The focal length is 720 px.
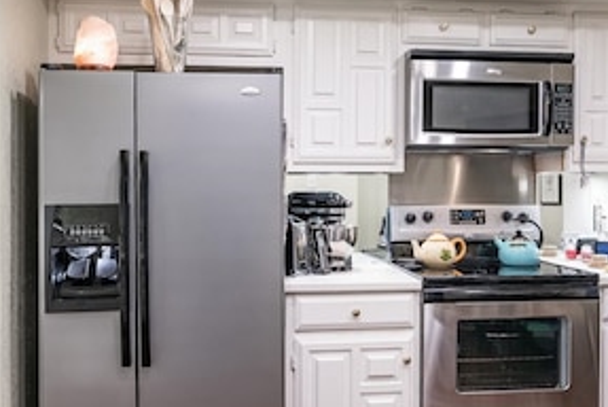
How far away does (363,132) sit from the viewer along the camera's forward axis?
328 cm

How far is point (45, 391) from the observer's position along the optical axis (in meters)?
2.47

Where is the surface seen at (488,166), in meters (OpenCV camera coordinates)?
(0.92, -0.18, 3.62)

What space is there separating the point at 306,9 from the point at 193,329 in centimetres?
153

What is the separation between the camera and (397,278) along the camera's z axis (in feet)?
9.77

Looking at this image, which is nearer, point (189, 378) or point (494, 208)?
point (189, 378)

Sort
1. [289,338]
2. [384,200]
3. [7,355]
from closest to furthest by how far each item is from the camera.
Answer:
1. [7,355]
2. [289,338]
3. [384,200]

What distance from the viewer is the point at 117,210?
2509 millimetres

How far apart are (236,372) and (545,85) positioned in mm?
1867

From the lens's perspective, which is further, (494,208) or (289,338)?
(494,208)

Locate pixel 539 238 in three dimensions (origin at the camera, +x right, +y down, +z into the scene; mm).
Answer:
(1192, 181, 3636)

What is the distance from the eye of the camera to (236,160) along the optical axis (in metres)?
2.60

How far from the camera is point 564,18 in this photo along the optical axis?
341 centimetres

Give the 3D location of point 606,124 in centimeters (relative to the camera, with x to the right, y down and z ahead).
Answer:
(143, -37, 343)

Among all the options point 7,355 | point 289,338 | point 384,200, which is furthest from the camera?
point 384,200

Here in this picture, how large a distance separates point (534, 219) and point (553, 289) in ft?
2.32

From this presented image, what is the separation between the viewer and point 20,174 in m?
2.64

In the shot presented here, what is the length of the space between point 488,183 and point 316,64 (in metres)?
1.07

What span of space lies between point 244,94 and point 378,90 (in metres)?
0.89

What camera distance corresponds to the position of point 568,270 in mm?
3184

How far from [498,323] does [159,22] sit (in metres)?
1.82

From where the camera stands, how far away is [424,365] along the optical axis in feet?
9.64
